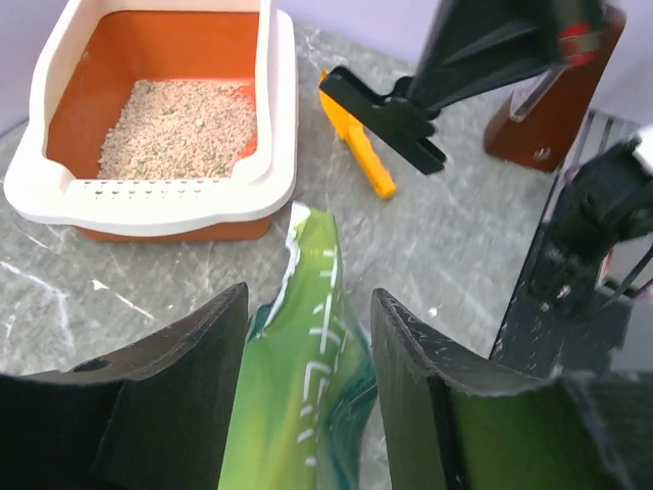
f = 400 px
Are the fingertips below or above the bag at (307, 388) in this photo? above
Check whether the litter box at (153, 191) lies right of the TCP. no
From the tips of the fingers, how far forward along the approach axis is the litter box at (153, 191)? 209 mm
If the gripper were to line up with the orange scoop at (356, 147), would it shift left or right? right
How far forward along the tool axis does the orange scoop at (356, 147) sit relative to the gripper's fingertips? 376 mm
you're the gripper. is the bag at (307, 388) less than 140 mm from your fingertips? yes
